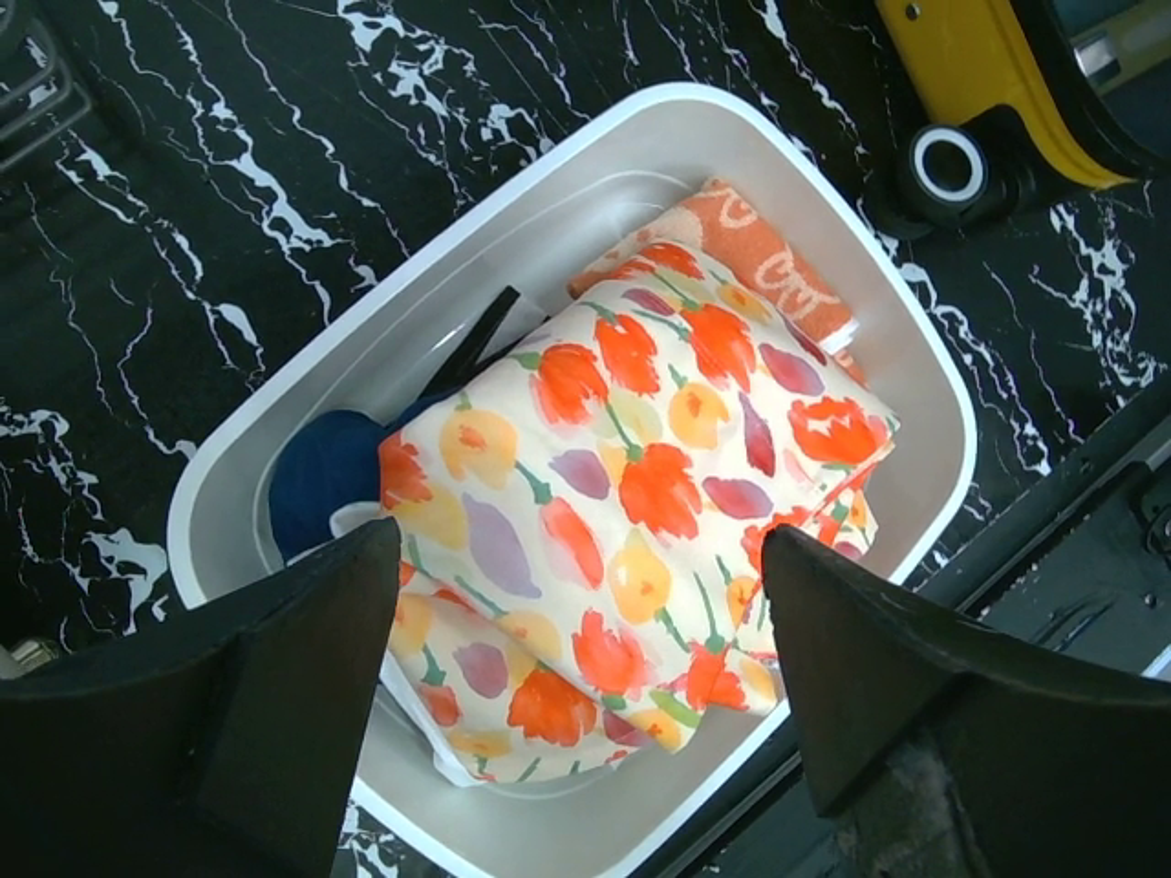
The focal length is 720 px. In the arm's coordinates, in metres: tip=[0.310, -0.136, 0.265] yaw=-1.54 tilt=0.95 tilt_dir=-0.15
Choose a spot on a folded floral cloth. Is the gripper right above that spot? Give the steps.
Folded floral cloth: pixel (621, 494)
Going straight down, the gripper lands at: (510, 518)
Offset right in the picture ≈ 0.046 m
Offset up in the picture ≈ 0.009 m
Picture right, in the arm's axes = (cos(yaw), sin(yaw)) = (cos(-1.54), sin(-1.54)) = (0.031, -1.000)
Picture up, in the arm's axes = (-sin(yaw), cos(yaw)) = (1.000, 0.031)
Move = offset right * picture right + offset up * picture up = 0.046 * (0.031, -1.000) + 0.009 * (1.000, 0.031) = (0.010, -0.046) m
Goal = tip + move = (0.310, -0.136) + (0.010, -0.046) = (0.320, -0.182) m
Distance to move = sqrt(0.010^2 + (-0.046)^2) = 0.047 m
Lined up (within 0.02 m)? 0.047 >= 0.02, so no
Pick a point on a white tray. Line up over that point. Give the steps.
White tray: pixel (549, 165)
Going straight down, the gripper lands at: (510, 518)
Offset right in the picture ≈ 0.024 m
Offset up in the picture ≈ 0.157 m
Picture right, in the arm's axes = (cos(yaw), sin(yaw)) = (cos(-1.54), sin(-1.54)) = (0.031, -1.000)
Picture up, in the arm's axes = (-sin(yaw), cos(yaw)) = (1.000, 0.031)
Move = offset right * picture right + offset up * picture up = 0.024 * (0.031, -1.000) + 0.157 * (1.000, 0.031) = (0.158, -0.019) m
Goal = tip + move = (0.310, -0.136) + (0.158, -0.019) = (0.468, -0.155) m
Distance to move = sqrt(0.158^2 + (-0.019)^2) = 0.159 m
Lined up before the move (within 0.02 m)? 0.159 >= 0.02, so no
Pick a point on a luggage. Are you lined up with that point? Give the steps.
Luggage: pixel (970, 55)
Going straight down, the gripper lands at: (510, 518)
Offset right in the picture ≈ 0.272 m
Offset up in the picture ≈ 0.263 m
Picture right, in the arm's axes = (cos(yaw), sin(yaw)) = (cos(-1.54), sin(-1.54)) = (0.031, -1.000)
Picture up, in the arm's axes = (-sin(yaw), cos(yaw)) = (1.000, 0.031)
Move = offset right * picture right + offset up * picture up = 0.272 * (0.031, -1.000) + 0.263 * (1.000, 0.031) = (0.271, -0.264) m
Goal = tip + move = (0.310, -0.136) + (0.271, -0.264) = (0.581, -0.400) m
Distance to move = sqrt(0.271^2 + (-0.264)^2) = 0.378 m
Lined up (within 0.02 m)? 0.378 >= 0.02, so no
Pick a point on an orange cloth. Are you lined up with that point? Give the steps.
Orange cloth: pixel (769, 255)
Going straight down, the gripper lands at: (510, 518)
Offset right in the picture ≈ 0.152 m
Offset up in the picture ≈ 0.138 m
Picture right, in the arm's axes = (cos(yaw), sin(yaw)) = (cos(-1.54), sin(-1.54)) = (0.031, -1.000)
Picture up, in the arm's axes = (-sin(yaw), cos(yaw)) = (1.000, 0.031)
Move = offset right * picture right + offset up * picture up = 0.152 * (0.031, -1.000) + 0.138 * (1.000, 0.031) = (0.143, -0.148) m
Goal = tip + move = (0.310, -0.136) + (0.143, -0.148) = (0.453, -0.284) m
Distance to move = sqrt(0.143^2 + (-0.148)^2) = 0.206 m
Lined up (within 0.02 m)? 0.206 >= 0.02, so no
